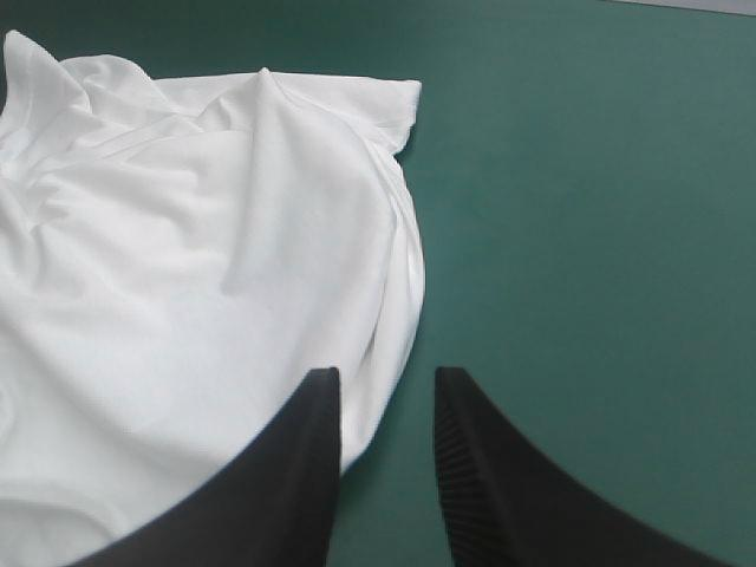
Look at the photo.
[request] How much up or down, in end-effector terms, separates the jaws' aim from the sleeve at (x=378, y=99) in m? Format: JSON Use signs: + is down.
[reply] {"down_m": -0.028}
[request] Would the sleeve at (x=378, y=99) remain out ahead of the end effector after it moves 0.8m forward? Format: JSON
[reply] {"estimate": false}
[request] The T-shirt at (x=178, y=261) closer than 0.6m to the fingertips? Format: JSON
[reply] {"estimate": true}
